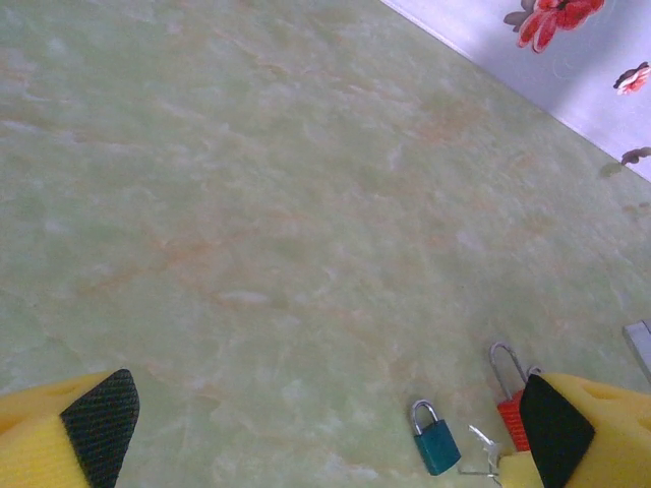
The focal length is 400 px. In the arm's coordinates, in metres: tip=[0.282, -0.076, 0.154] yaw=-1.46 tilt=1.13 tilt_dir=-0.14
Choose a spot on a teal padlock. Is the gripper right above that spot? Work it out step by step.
Teal padlock: at (437, 445)
Where the gripper would land: (199, 429)
Gap right in the picture: about 0.145 m
Gap up in the picture: about 0.000 m
Picture right, in the arm's axes = (cos(yaw), sin(yaw)) = (cos(-1.46), sin(-1.46)) = (0.111, -0.994)
Picture up, in the arm's axes = (-sin(yaw), cos(yaw)) = (0.994, 0.111)
Move = gap right * picture right + gap up * picture up = 0.145 * (0.111, -0.994) + 0.000 * (0.994, 0.111) = (0.016, -0.144) m
Goal = tip + move = (0.282, -0.076) + (0.016, -0.144) = (0.298, -0.220) m
Distance to move = sqrt(0.016^2 + (-0.144)^2) = 0.145 m
Lined up (within 0.02 m)? 0.145 >= 0.02, so no
